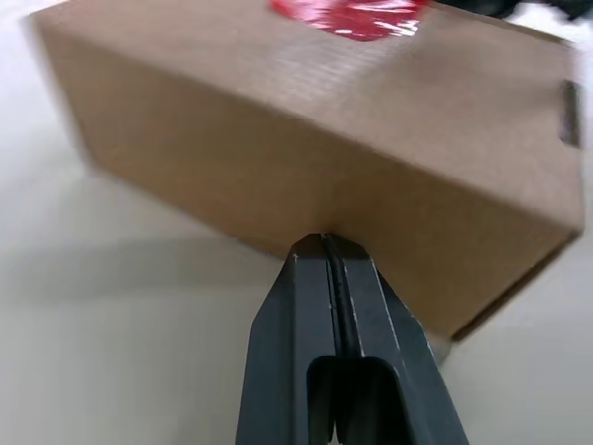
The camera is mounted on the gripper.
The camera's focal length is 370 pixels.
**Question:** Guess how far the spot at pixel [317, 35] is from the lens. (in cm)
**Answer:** 11.4cm.

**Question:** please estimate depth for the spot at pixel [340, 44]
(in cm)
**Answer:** 11.1cm.

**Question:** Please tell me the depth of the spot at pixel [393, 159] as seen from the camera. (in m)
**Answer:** 0.073m.

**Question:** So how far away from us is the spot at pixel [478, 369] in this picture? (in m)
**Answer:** 0.096m.

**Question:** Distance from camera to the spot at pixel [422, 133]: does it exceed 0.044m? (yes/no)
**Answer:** Yes.

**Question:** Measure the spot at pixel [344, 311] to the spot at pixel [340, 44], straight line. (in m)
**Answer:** 0.085m.

